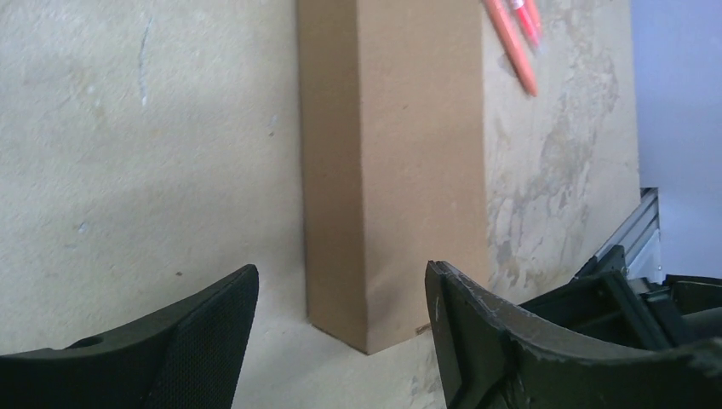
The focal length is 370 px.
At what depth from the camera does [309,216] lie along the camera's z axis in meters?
0.190

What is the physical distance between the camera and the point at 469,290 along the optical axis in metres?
0.114

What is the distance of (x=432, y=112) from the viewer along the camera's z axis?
18.0 centimetres

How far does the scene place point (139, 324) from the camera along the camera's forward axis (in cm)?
8.7

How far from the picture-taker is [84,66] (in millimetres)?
134

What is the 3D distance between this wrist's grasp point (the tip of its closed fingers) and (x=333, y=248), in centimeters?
2.9

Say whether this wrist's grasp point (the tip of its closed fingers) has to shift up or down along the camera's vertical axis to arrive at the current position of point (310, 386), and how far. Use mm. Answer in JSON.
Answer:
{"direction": "down", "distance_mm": 75}

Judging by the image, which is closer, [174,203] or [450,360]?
[450,360]

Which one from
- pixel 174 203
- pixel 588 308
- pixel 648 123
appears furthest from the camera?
pixel 648 123

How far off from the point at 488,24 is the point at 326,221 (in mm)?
227

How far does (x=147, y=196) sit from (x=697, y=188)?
744 millimetres

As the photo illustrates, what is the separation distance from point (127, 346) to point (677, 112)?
72.8 centimetres

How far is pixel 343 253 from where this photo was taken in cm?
17.0

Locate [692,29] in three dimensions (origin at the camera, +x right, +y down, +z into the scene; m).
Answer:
(0.457, -0.250, 0.508)

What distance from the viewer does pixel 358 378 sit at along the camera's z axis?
0.223 metres

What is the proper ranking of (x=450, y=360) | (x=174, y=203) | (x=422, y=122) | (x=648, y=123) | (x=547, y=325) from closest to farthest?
(x=547, y=325)
(x=450, y=360)
(x=174, y=203)
(x=422, y=122)
(x=648, y=123)

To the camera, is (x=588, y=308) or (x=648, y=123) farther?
(x=648, y=123)

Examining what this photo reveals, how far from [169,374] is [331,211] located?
0.104m

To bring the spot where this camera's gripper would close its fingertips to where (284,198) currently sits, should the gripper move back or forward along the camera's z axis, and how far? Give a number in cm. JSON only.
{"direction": "forward", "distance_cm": 3.9}

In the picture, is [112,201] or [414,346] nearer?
[112,201]

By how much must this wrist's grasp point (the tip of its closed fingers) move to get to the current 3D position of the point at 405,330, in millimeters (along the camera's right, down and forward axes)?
(26, 34, 25)

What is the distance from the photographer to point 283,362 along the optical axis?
190mm

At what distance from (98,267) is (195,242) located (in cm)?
3.6

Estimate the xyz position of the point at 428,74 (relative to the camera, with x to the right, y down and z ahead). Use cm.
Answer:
(3.0, -6.4, 17.6)

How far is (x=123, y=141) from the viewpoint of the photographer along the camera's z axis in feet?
0.468

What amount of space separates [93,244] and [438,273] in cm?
13.2

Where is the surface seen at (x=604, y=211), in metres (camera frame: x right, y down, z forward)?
(0.315, 0.005, 0.481)
